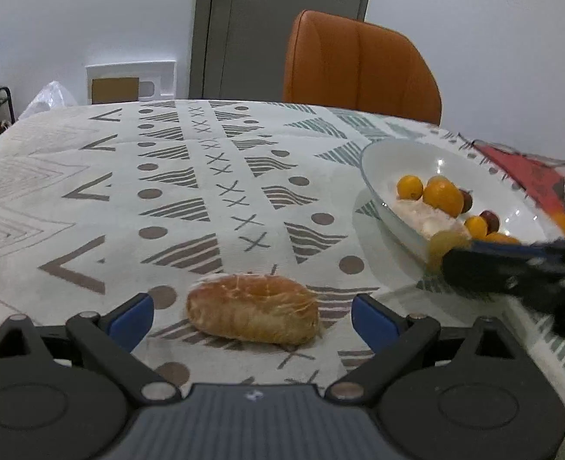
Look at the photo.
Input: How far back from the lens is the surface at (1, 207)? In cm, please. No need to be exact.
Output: Roughly 18 cm
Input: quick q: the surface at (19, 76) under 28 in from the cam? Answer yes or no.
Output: No
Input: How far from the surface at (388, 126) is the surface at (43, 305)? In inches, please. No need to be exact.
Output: Roughly 19 in
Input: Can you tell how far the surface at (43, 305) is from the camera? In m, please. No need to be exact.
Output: Roughly 0.14 m
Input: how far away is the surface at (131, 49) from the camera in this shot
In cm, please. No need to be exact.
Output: Roughly 125 cm
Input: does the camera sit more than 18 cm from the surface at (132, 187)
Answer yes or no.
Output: Yes
